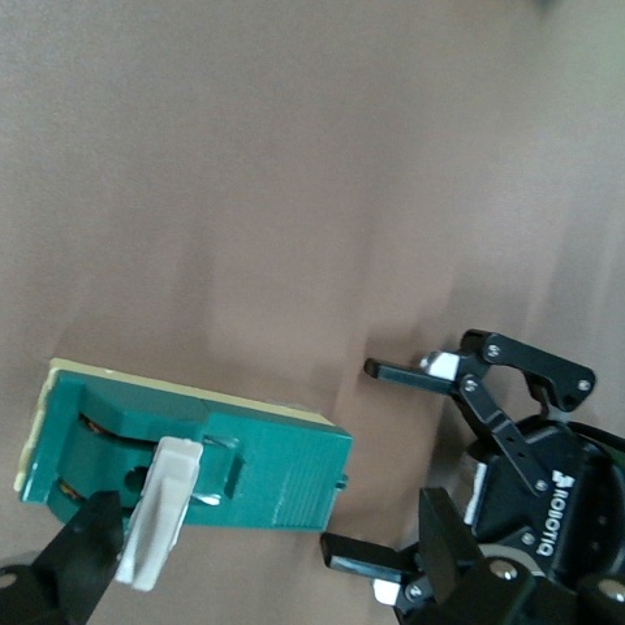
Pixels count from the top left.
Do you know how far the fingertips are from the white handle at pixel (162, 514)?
38 millimeters.

